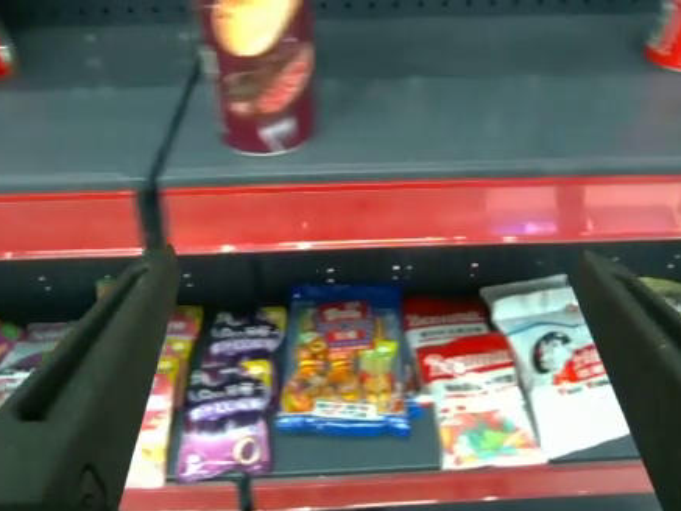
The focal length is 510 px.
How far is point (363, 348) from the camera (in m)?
0.67
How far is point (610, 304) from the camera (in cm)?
10.9
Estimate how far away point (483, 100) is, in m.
0.37
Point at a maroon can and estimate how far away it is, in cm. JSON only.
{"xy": [256, 30], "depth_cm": 27.0}
